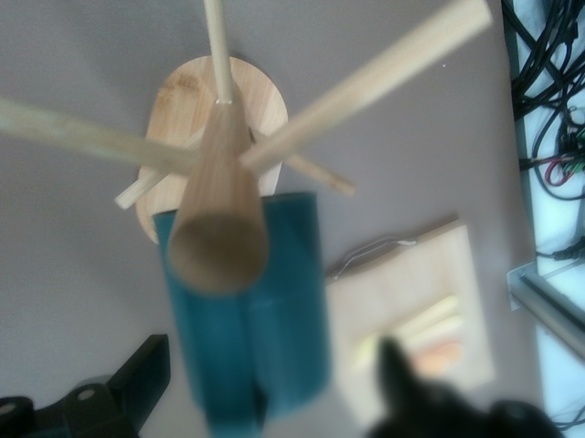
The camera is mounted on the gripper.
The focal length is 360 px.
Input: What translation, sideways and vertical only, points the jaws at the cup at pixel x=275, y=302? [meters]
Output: right: 0.003 and up: 0.038
